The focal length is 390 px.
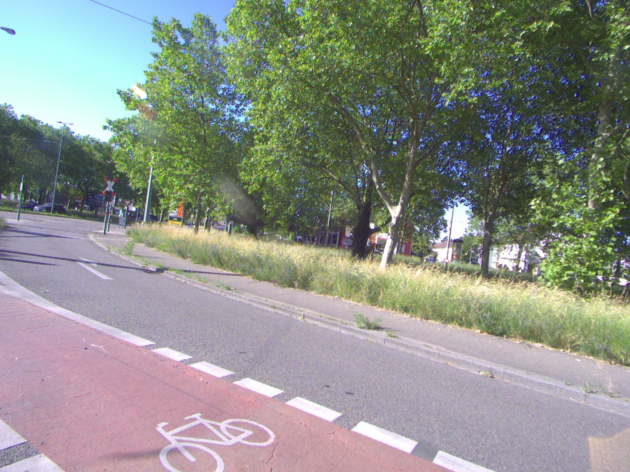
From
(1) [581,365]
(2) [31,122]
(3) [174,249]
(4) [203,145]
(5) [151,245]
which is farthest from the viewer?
(2) [31,122]

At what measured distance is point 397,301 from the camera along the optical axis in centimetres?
937

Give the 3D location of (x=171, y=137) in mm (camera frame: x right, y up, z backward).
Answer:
(-9518, 6272, -26201)

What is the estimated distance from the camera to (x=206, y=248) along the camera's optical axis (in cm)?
1665

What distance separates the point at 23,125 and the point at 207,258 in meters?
75.6

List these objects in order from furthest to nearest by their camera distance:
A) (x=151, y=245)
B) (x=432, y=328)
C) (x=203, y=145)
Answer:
(x=203, y=145) → (x=151, y=245) → (x=432, y=328)

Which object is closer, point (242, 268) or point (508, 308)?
point (508, 308)

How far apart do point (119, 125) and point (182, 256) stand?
34.6 feet

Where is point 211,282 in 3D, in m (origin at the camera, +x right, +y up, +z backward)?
(-3.02, -1.30, -11.33)

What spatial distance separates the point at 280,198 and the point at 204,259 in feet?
50.4

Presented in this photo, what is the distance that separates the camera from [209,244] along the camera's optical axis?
17.7 m

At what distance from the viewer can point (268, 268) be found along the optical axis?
41.1 ft

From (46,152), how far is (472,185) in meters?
73.2

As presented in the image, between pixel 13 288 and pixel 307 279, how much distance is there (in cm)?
720

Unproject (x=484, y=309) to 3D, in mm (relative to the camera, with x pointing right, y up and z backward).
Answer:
(3694, -1557, -8380)

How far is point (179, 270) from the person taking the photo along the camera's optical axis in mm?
12343

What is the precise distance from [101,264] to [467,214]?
151 ft

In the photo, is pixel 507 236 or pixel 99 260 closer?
pixel 99 260

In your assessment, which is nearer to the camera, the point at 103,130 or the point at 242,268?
the point at 242,268

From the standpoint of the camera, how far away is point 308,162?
26.6m

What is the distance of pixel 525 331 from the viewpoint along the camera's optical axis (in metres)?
7.70

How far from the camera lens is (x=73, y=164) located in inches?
3169

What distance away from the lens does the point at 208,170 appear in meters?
26.3
